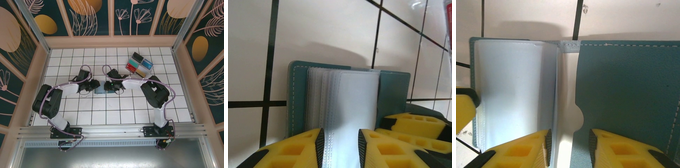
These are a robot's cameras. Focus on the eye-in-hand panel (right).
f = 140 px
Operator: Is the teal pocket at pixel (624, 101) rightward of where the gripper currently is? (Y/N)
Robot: Y.
